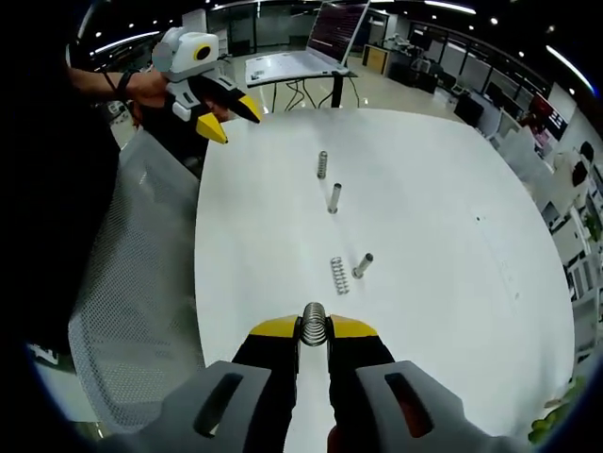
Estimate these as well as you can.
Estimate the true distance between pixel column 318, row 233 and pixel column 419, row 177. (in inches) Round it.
11 in
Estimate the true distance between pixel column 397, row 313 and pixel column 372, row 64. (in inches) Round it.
214 in
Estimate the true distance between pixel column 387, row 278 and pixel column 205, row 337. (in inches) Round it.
11 in
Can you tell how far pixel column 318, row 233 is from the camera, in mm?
309 mm
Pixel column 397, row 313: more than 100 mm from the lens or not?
yes
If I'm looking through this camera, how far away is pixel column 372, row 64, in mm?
3434 mm
